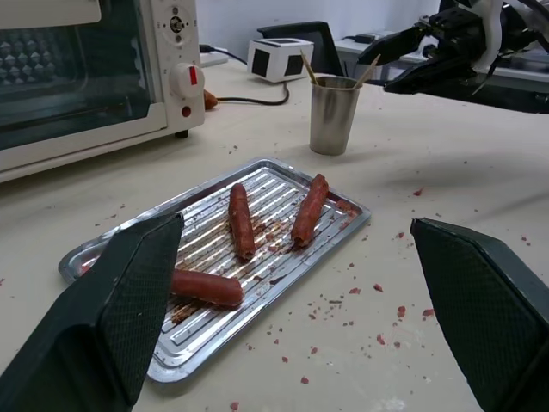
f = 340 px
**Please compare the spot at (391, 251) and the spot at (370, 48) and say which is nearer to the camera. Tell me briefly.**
The spot at (391, 251) is closer.

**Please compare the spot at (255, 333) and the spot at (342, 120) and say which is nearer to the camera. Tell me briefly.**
The spot at (255, 333) is closer.

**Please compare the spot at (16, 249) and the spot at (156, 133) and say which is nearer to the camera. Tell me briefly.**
The spot at (16, 249) is closer.

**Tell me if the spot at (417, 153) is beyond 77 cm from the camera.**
no

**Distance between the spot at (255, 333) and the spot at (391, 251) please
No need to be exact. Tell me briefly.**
About 14 cm.

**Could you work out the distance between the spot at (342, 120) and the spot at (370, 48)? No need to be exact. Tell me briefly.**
roughly 9 cm

